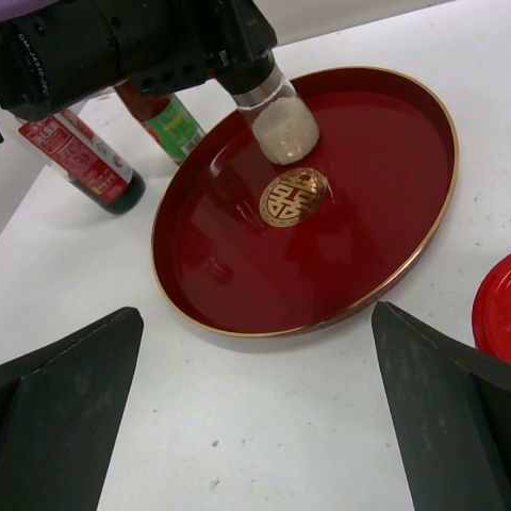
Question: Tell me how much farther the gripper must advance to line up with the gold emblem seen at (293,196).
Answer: The gold emblem seen at (293,196) is 8.8 in ahead.

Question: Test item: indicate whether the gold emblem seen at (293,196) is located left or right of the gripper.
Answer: From what I can see, right.

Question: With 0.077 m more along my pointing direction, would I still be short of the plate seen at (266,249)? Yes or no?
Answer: yes

